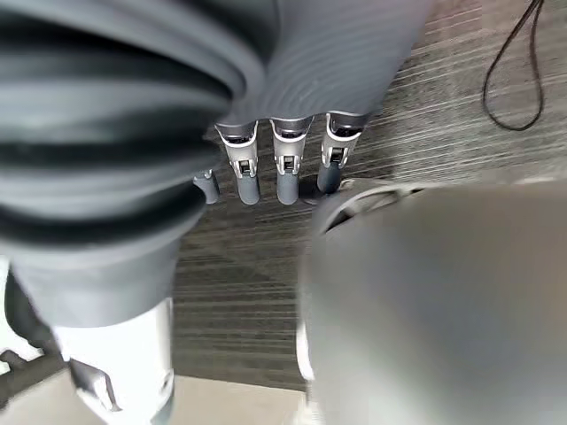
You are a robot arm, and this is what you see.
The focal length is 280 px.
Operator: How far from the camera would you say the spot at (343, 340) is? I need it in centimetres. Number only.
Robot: 7
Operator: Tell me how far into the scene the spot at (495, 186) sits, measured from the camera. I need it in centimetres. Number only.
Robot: 7
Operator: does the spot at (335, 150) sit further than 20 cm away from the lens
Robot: No.
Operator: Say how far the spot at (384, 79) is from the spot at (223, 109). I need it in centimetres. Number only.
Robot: 6
